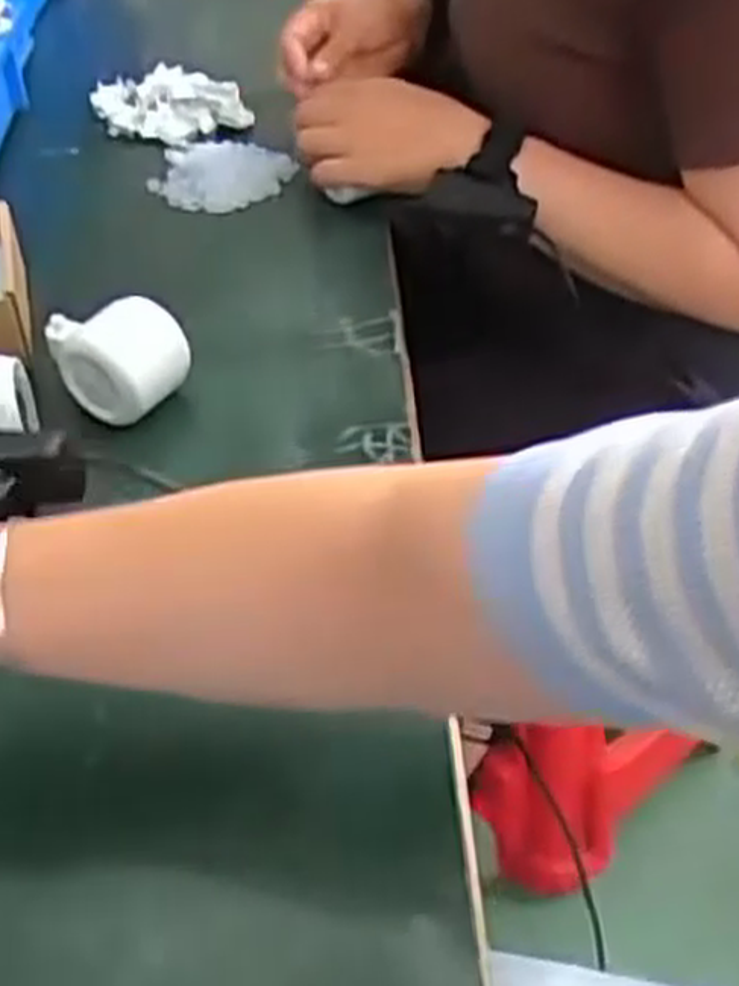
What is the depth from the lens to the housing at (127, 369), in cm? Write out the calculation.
Opposite edges: (59, 376), (190, 345)
Actual span across the line of sight: about 7.6 cm
Apparent span = sqrt((190 - 59)^2 + (376 - 345)^2) = 135 px
Focal length: about 1150 px
Depth = focal length * actual span / apparent span = 1150 * 7.6 / 135 = 64.7 cm
